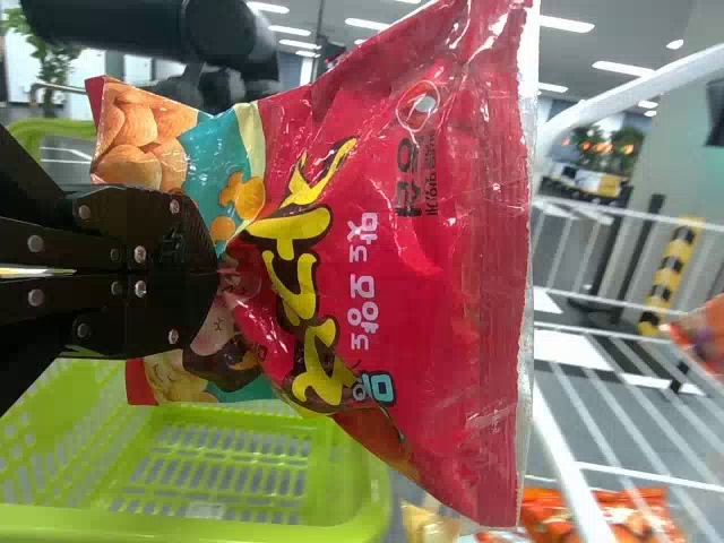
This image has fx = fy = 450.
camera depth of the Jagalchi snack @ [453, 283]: 10.2 centimeters
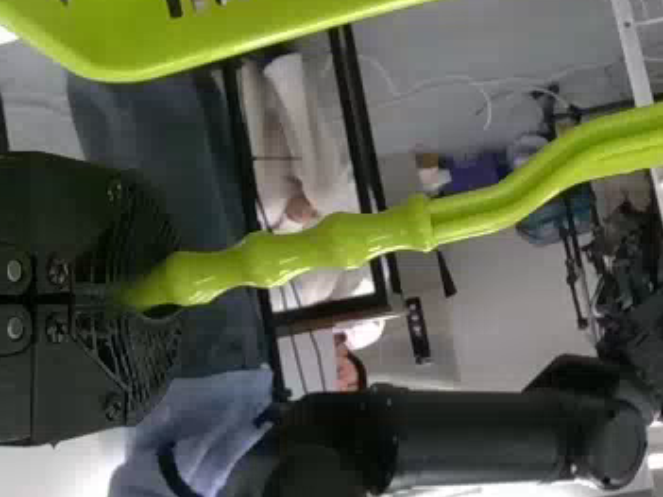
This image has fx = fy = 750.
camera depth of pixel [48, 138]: 306.9 centimeters
